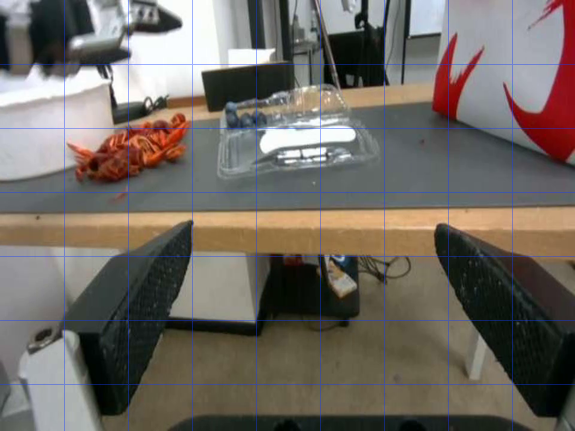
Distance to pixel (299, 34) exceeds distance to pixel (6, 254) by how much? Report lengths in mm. 774mm
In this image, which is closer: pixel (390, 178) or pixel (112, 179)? Pixel (390, 178)
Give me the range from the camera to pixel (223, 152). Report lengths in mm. 376mm
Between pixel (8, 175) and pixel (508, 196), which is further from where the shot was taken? Pixel (8, 175)
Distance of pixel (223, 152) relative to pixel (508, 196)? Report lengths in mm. 312mm
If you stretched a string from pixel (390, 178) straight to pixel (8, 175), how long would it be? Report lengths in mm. 568mm
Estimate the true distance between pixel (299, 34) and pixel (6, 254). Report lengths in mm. 1720mm
